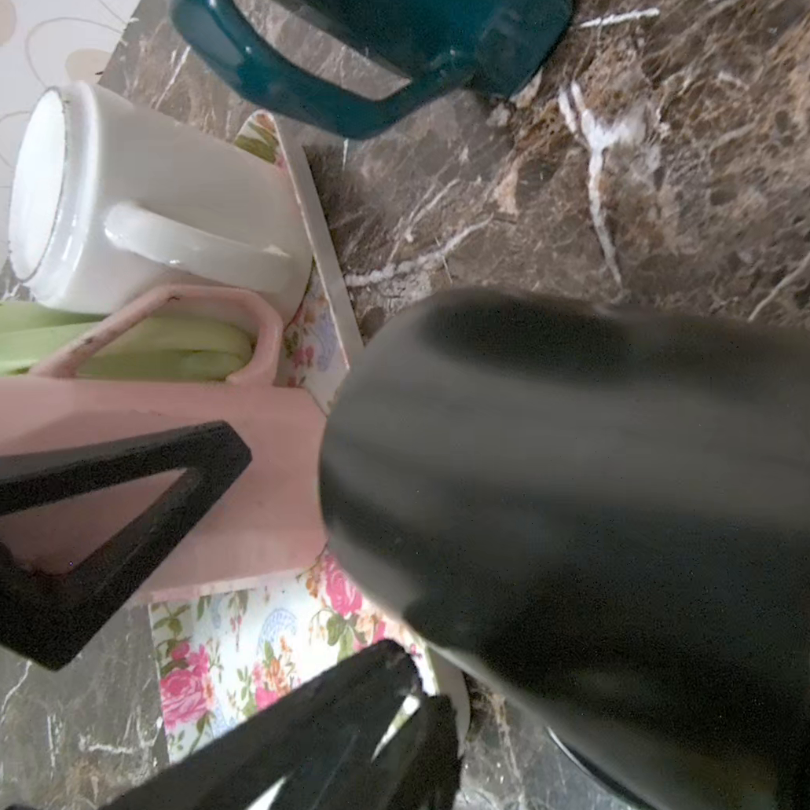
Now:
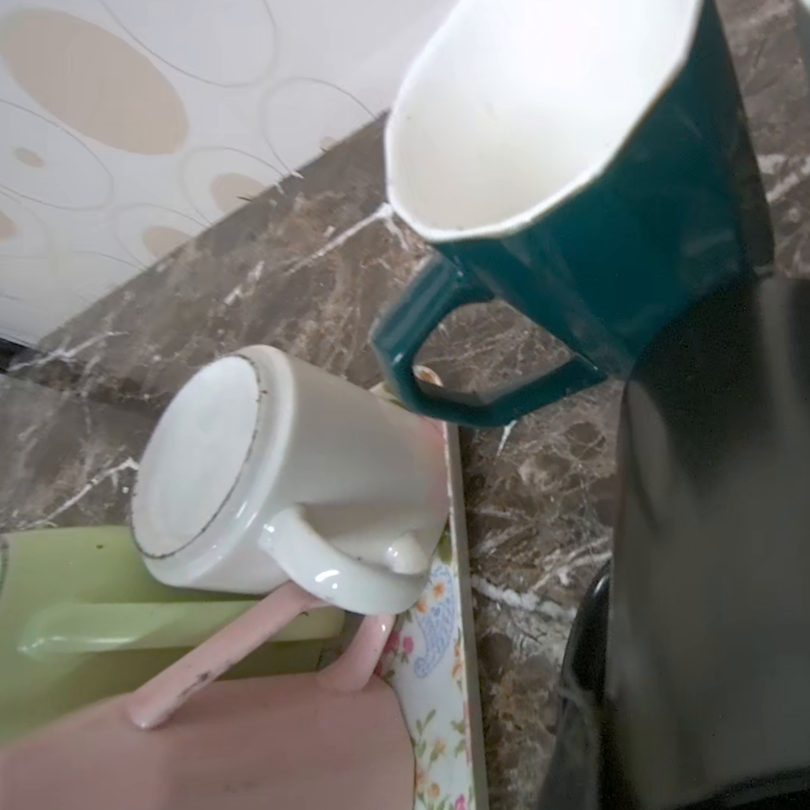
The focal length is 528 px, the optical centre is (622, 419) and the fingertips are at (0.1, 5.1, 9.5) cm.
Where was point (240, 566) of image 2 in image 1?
[106, 276]
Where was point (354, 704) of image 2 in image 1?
[267, 394]
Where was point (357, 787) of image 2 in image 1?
[276, 443]
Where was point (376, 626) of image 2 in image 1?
[268, 330]
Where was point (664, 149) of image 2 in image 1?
out of view
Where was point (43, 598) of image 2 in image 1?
out of view
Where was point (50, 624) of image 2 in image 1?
out of view
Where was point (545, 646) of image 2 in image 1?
[406, 297]
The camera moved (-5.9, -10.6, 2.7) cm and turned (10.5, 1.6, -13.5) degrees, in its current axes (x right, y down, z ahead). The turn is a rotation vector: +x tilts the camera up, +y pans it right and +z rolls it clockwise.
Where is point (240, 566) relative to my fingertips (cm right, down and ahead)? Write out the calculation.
In image 1: (106, 276)
Lens distortion: small
With the camera's turn undone = (106, 276) rotated by (-10.5, -1.6, 13.5) degrees = (140, 259)
Disparity in y = 259 - 566 = -307 px
Pixels from centre = 259 - 419 = -160 px
Depth = (focal length * move down - pixels from centre * move ahead) / disparity = (528 * (-10.6) - (-160) * 2.7) / (-307) = (-5596.8 - (-432)) / (-307) = -5164.8 / (-307) = 16.8 cm
Right of the camera ~ -12.2 cm
Down from the camera ~ 4.4 cm
Offset = (right, down, depth) - fingertips = (-12.2, 4.4, 16.8) - (0.1, 5.1, 9.5) = (-12.3, -0.7, 7.3) cm
Between the fingers? no
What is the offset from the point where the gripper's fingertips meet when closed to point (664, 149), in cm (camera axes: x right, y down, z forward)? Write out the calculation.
In image 1: out of view, so can't triangulate
Depth ~ 10.5 cm
Right of the camera ~ 0.8 cm
Down from the camera ~ -5.0 cm
Offset = (right, down, depth) - fingertips = (0.8, -5.0, 10.5) - (0.1, 5.1, 9.5) = (0.7, -10.1, 1.0) cm
Between the fingers? no
